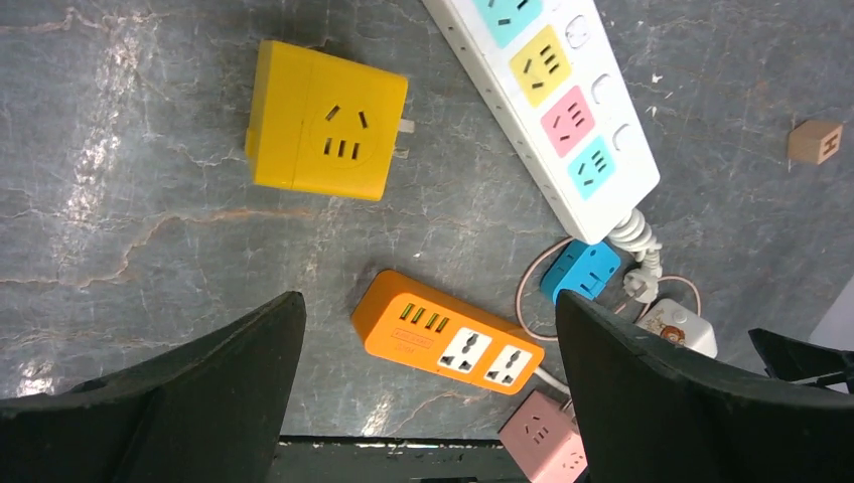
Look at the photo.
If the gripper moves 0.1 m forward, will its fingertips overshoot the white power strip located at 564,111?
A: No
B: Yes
A
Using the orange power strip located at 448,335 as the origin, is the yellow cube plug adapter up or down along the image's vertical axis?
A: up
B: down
A
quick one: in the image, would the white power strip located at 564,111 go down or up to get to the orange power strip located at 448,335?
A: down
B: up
A
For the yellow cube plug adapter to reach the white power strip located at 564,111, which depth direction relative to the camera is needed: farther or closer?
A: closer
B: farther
B
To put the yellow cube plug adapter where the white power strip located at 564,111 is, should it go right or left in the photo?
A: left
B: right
B
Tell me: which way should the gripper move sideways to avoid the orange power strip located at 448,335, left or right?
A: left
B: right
A
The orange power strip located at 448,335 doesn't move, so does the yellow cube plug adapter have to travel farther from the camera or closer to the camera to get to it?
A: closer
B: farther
B
